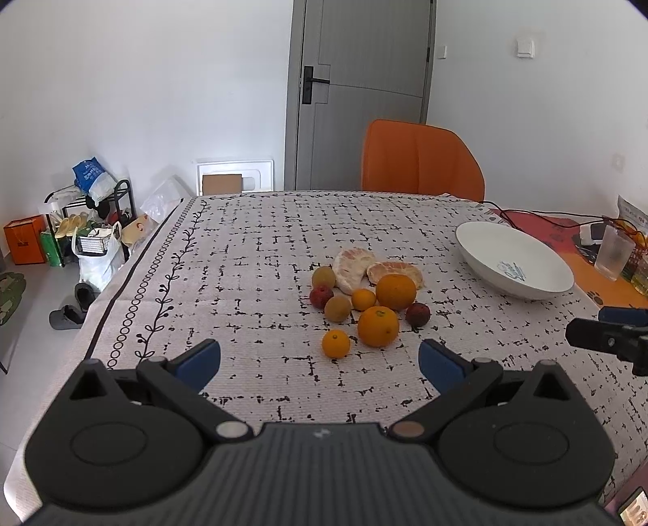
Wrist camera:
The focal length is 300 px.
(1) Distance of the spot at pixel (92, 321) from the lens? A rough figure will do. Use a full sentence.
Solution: Looking through the camera, the spot at pixel (92, 321) is about 26 cm away.
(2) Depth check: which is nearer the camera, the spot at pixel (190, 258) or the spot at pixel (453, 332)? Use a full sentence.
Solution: Weighing the spot at pixel (190, 258) against the spot at pixel (453, 332) for camera distance, the nearer is the spot at pixel (453, 332).
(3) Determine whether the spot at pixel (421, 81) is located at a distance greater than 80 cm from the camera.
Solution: yes
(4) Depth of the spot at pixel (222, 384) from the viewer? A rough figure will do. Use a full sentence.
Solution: The depth of the spot at pixel (222, 384) is 22 cm.
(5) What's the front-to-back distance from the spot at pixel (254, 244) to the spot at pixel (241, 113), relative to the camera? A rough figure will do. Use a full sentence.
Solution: From the viewpoint, the spot at pixel (241, 113) is farther than the spot at pixel (254, 244) by approximately 113 cm.
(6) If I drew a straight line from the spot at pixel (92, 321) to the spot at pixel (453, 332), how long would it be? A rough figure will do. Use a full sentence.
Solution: As the crow flies, the spot at pixel (92, 321) to the spot at pixel (453, 332) is 39 cm.
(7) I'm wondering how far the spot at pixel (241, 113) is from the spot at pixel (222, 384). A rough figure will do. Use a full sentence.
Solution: A string stretched from the spot at pixel (222, 384) to the spot at pixel (241, 113) would measure 171 cm.
